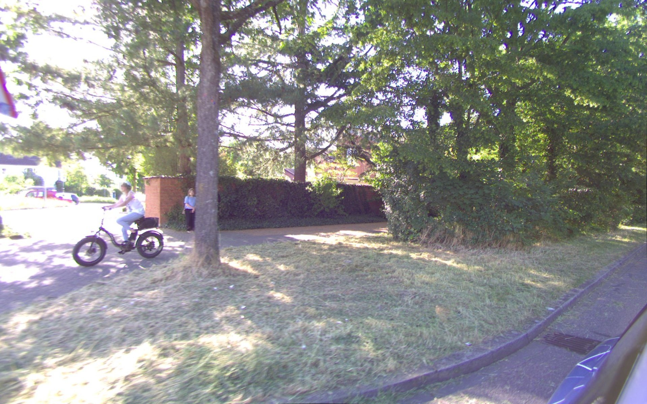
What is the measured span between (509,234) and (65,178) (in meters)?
83.2

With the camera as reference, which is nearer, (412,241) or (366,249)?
(366,249)

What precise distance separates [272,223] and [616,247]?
11.7 m

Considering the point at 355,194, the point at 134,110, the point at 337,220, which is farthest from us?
the point at 355,194

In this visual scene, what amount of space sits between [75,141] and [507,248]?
11694mm

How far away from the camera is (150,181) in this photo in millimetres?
14277

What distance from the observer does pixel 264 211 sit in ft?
51.3

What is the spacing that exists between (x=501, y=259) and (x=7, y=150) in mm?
13396

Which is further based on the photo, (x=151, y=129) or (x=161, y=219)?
(x=151, y=129)

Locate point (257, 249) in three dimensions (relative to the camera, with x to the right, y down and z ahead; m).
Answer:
(-1.46, 1.17, 7.93)

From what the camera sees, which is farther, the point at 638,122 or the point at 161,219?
the point at 638,122

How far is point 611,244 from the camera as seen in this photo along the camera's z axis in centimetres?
1045

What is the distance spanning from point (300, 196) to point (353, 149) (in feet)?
15.0

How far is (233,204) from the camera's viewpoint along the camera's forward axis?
1459 cm

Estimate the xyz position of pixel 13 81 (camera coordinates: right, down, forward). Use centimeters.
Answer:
(-263, -96, 287)

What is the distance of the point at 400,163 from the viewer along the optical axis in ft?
31.9

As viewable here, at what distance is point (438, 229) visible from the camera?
9091mm

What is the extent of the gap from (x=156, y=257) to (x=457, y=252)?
22.8ft

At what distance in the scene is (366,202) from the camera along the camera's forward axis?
21.0 m

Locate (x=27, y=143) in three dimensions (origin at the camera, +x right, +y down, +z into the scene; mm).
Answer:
(-7881, -1418, 9024)

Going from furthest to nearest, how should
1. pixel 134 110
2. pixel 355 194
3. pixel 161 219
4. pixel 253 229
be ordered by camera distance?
1. pixel 355 194
2. pixel 253 229
3. pixel 134 110
4. pixel 161 219

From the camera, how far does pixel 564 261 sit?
7.53m

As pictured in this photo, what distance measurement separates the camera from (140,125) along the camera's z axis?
9.37 m
